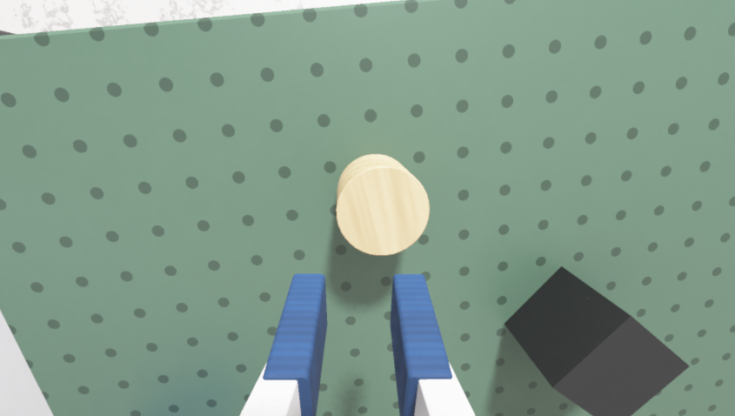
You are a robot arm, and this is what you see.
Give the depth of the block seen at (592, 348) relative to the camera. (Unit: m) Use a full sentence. Looking through the camera, the block seen at (592, 348) is about 0.154 meters away.
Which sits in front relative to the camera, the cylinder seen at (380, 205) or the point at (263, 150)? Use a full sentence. Out of the cylinder seen at (380, 205) and the point at (263, 150), closest to the camera is the cylinder seen at (380, 205).
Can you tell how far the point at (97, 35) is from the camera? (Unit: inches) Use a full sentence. Measured from the camera, the point at (97, 35) is 5.6 inches away.
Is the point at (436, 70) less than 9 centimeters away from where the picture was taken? no
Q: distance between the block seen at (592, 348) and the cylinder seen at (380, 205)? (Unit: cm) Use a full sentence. The block seen at (592, 348) and the cylinder seen at (380, 205) sit about 12.2 centimeters from each other.
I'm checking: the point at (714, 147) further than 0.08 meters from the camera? yes
